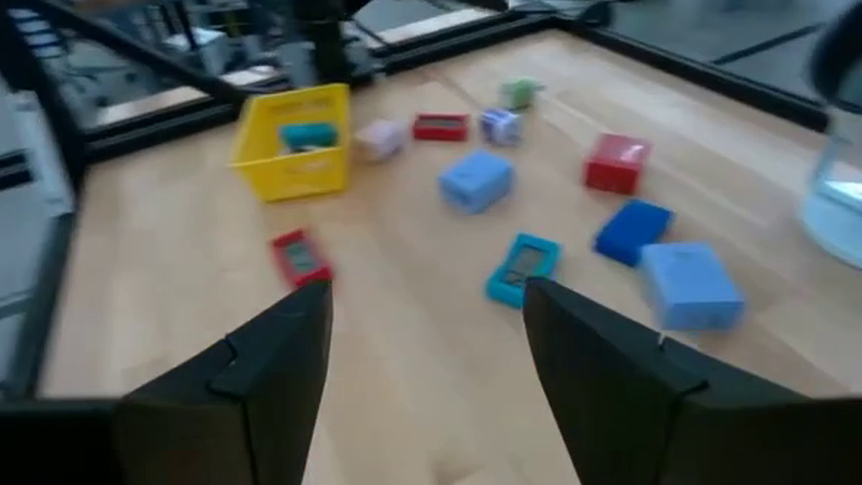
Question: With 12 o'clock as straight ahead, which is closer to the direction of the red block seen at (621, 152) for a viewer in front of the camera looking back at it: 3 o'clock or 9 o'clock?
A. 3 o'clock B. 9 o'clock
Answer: B

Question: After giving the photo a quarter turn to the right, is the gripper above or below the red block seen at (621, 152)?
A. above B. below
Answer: A

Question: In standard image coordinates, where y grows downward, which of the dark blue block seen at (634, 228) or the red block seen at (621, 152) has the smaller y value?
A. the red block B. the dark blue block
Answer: A

